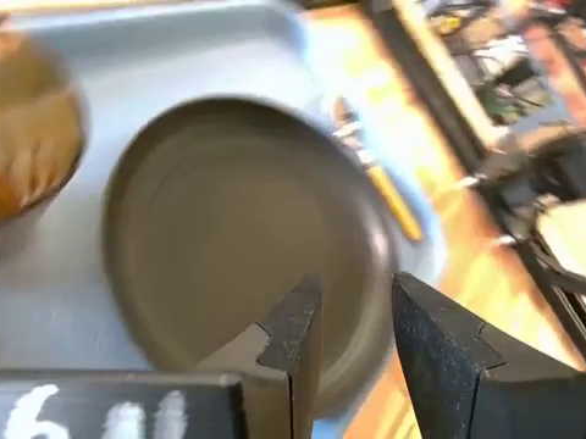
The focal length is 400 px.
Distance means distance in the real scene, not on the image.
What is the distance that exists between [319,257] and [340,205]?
56mm

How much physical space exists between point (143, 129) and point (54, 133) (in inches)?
3.87

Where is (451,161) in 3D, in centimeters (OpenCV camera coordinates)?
(23.5, -8.6, 56.8)

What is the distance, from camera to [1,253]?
233mm

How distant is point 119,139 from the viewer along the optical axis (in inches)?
11.63

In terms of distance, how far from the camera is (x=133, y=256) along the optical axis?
0.25m

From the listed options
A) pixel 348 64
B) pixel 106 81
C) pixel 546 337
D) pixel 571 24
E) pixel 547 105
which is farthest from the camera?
pixel 547 105

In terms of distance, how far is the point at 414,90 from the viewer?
0.58m

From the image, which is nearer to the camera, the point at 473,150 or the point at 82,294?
the point at 82,294

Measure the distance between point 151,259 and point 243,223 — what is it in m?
0.08

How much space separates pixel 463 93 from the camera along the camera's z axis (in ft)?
2.14

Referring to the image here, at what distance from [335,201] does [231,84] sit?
0.14m

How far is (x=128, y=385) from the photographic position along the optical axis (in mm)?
36

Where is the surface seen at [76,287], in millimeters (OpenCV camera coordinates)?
(-129, 41, 247)

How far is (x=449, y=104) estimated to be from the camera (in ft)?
1.96

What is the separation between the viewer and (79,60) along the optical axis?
293 millimetres

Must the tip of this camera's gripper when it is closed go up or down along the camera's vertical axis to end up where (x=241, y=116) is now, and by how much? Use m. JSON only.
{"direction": "up", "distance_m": 0.104}

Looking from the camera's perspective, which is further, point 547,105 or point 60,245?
point 547,105

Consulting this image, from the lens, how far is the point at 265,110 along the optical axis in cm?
33.9

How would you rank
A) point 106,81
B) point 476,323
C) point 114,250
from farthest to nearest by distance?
point 106,81
point 114,250
point 476,323

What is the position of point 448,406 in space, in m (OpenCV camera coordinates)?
(0.028, 0.033, 0.067)

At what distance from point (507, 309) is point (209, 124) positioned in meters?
0.46

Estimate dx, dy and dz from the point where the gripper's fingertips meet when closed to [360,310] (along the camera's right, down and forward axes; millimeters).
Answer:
(41, 60, 237)

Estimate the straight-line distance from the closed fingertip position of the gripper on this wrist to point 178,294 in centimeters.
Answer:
18.6

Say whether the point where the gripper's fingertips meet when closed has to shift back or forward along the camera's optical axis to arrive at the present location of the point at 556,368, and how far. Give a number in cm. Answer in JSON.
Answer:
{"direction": "back", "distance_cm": 5.3}

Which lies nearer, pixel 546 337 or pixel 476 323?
pixel 476 323

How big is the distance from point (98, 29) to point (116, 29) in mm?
14
